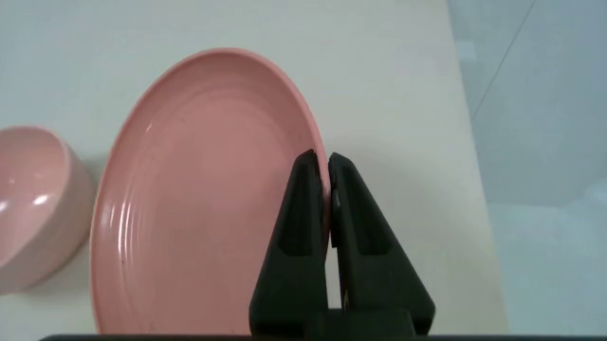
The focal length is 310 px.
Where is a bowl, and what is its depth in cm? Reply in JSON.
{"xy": [47, 188], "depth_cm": 28.1}
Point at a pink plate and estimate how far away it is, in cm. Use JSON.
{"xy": [218, 132], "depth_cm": 16.5}
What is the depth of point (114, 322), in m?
0.163
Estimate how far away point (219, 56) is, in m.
0.153
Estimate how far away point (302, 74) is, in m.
0.353
